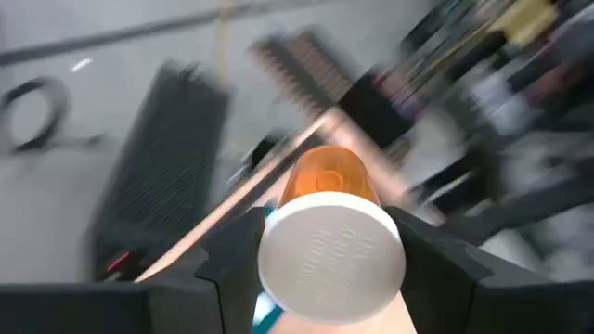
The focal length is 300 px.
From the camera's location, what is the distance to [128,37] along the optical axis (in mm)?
1658

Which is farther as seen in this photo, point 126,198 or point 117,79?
point 117,79

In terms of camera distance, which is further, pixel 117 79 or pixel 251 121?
pixel 251 121

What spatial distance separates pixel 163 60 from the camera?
5.605 feet

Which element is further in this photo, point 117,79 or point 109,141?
point 117,79

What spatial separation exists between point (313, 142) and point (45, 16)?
161.0cm

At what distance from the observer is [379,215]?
8.4 cm

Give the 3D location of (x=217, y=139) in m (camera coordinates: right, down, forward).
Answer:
(-0.252, -0.093, 0.927)

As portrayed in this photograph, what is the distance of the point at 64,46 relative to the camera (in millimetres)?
1418

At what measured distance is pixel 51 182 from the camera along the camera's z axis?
43.59 inches

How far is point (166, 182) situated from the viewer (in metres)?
0.772

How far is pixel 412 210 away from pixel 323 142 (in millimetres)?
289

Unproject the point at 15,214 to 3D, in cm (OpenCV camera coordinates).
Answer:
(-95.8, 15.2, 100.4)

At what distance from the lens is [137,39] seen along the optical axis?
168.6 centimetres

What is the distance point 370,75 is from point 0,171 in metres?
2.055

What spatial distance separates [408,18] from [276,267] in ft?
15.695

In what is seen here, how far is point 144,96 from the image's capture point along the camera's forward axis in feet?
4.984

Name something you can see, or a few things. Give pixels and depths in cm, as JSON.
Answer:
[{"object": "white cap", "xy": [331, 260], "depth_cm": 8.8}]
